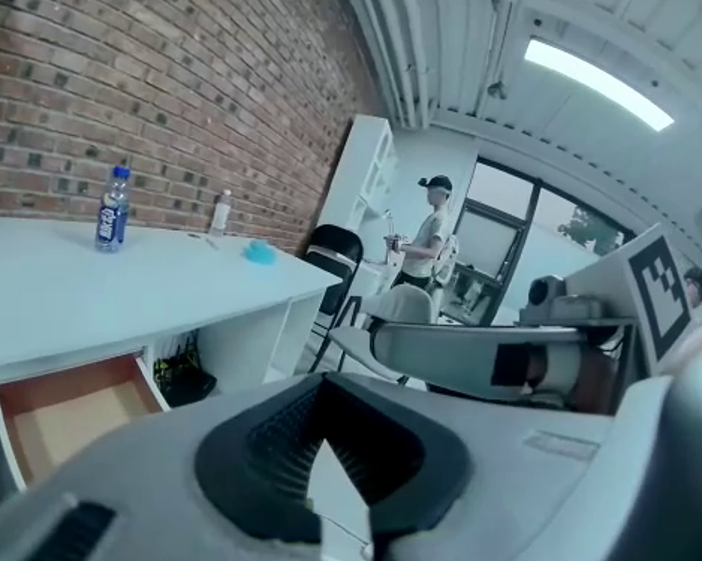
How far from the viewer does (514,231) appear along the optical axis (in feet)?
8.547

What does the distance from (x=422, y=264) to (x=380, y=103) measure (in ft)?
5.774

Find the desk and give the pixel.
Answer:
(101,289)

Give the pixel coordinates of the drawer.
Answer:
(72,401)

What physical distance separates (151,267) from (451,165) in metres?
3.053

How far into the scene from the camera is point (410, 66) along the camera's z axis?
1.505 meters

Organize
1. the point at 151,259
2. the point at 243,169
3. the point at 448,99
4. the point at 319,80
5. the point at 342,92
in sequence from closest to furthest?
the point at 151,259, the point at 243,169, the point at 319,80, the point at 342,92, the point at 448,99

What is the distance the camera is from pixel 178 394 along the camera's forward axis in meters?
0.761

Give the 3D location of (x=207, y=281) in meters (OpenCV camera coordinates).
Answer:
(-0.348, 0.007, 0.480)

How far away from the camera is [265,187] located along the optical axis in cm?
111.6

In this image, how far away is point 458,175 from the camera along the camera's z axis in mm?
2504

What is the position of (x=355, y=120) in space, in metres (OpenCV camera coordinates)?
(0.067, -1.278, 1.558)

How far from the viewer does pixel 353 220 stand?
5.731 ft

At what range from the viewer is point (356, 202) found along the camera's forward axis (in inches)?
64.87

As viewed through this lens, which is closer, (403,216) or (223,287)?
(223,287)

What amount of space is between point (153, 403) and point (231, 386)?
2.315 ft

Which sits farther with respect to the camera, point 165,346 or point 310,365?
point 310,365

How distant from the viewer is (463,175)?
249.4 centimetres

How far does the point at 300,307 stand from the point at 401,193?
218.5 centimetres
